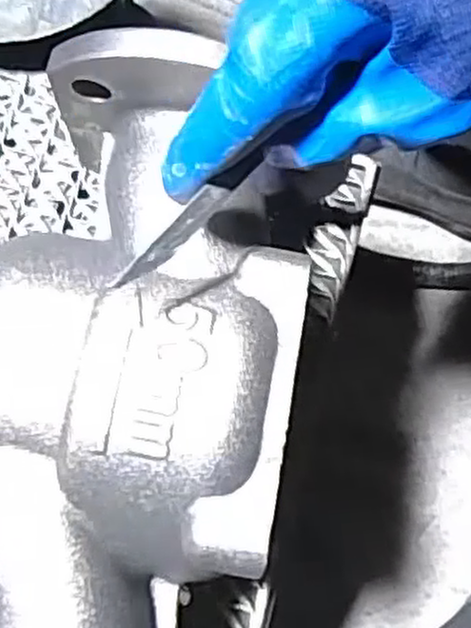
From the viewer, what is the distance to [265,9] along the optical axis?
0.217 meters

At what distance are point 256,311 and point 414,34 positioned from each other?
0.123 m

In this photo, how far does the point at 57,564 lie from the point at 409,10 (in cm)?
22.3

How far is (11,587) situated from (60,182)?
242 mm

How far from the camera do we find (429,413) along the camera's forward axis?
0.625 metres

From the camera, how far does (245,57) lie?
0.217m

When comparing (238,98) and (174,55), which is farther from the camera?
(174,55)

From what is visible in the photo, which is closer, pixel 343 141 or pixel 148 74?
pixel 343 141

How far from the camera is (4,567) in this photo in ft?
0.930

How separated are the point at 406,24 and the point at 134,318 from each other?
5.64 inches

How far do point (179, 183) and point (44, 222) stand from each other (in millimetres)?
207

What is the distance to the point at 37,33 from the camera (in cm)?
42.4

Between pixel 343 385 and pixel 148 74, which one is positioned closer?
pixel 148 74

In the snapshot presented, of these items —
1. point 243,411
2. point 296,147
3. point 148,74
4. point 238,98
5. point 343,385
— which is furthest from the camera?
point 343,385

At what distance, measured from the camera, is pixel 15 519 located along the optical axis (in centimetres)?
28.3

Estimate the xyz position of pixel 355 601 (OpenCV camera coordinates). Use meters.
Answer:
(0.089, 0.209, 0.592)

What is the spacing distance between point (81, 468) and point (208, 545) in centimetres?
5.2

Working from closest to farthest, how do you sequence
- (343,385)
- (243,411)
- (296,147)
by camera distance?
(296,147) < (243,411) < (343,385)

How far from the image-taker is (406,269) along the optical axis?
24.97 inches

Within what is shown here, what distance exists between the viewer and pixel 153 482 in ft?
0.904

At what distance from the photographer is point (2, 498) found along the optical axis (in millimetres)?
283

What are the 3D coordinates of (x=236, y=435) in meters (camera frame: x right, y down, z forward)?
(0.000, 0.042, 0.272)

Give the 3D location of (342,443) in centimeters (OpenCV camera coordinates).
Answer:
(8.4, 10.0, 61.1)
